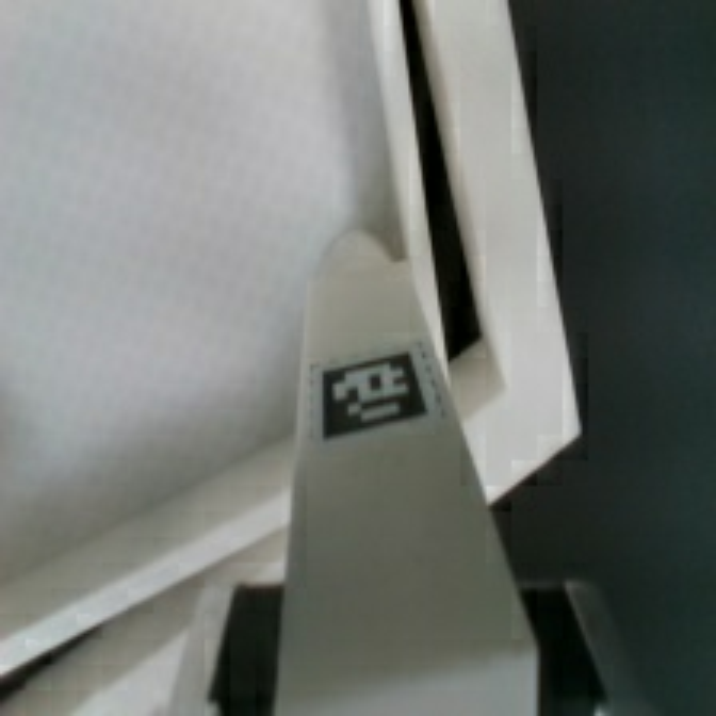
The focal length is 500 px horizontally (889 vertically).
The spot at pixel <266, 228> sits 170 mm from the camera.
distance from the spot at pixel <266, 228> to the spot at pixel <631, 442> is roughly 148 mm
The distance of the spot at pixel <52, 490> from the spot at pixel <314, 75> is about 124 mm.
